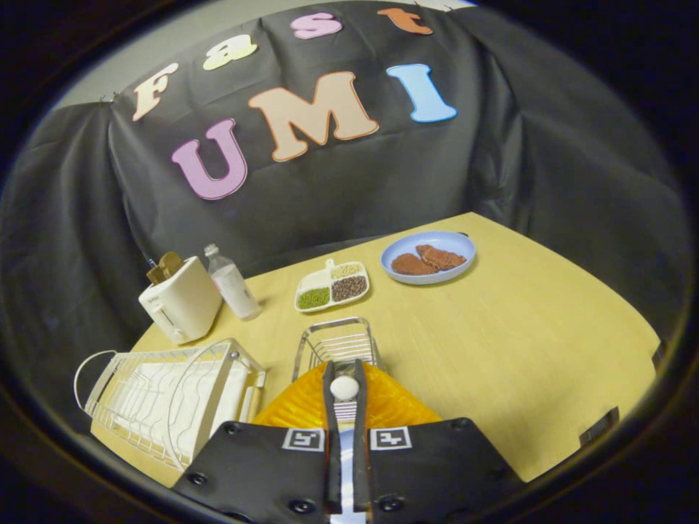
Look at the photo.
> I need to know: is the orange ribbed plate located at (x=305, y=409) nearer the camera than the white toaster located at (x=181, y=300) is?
Yes
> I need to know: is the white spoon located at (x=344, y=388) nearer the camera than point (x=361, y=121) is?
Yes
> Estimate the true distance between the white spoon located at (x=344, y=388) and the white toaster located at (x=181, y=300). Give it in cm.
52.0 cm
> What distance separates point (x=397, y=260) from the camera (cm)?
52.5 cm
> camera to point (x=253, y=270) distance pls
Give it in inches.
36.3 in
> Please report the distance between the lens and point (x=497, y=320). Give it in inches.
11.4 in
